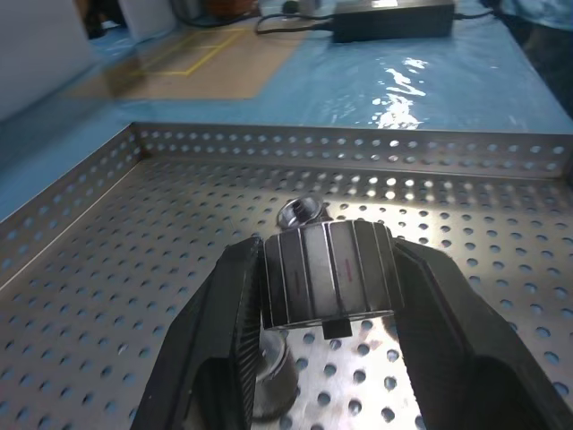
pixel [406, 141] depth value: 31.7 cm
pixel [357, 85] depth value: 48.9 cm
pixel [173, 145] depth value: 40.3 cm
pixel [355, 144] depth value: 33.5 cm
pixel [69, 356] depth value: 22.2 cm
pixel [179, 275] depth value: 26.3 cm
